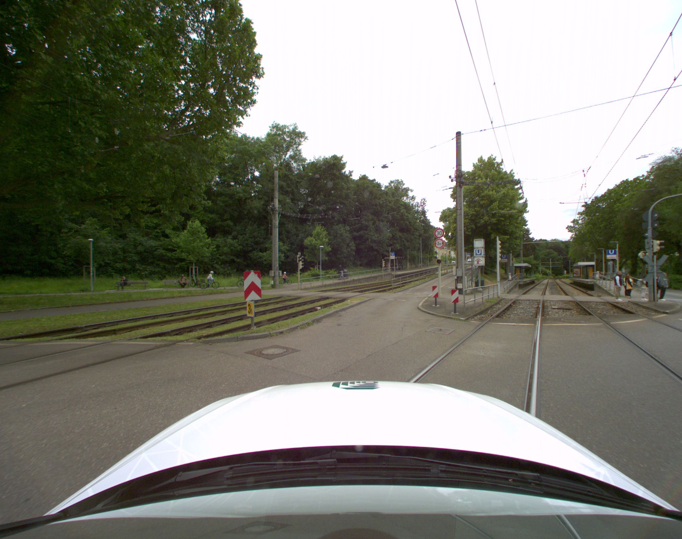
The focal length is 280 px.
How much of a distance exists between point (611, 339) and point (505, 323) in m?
2.49

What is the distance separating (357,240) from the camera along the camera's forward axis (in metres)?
45.8

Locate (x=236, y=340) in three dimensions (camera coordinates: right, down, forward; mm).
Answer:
(-2423, 1640, 6611)

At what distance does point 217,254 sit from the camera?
1510 inches

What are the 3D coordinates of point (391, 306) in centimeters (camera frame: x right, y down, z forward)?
(233, 168, 1279)

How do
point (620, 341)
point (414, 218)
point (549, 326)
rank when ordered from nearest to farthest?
point (620, 341) → point (549, 326) → point (414, 218)

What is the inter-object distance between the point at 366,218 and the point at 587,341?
41.8 metres

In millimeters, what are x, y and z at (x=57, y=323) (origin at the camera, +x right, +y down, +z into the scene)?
(-9454, 1773, 9755)

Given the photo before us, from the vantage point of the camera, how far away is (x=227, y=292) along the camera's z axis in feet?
71.2

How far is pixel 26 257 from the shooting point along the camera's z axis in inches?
1138

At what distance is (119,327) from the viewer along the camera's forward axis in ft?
28.4

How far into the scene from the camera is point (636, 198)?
3548cm

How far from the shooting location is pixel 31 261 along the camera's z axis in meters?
30.0

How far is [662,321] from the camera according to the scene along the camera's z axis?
8.51 metres

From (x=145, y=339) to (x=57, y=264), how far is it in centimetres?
3333

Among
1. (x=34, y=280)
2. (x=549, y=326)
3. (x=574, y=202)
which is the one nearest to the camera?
(x=549, y=326)

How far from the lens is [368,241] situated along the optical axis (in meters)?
45.8

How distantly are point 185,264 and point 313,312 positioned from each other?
3133cm

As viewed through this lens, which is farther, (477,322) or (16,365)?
(477,322)

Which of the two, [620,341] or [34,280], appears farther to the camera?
[34,280]

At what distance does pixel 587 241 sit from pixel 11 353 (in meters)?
98.0

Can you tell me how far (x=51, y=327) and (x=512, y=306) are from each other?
19.4 m

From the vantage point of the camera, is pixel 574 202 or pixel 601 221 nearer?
pixel 574 202
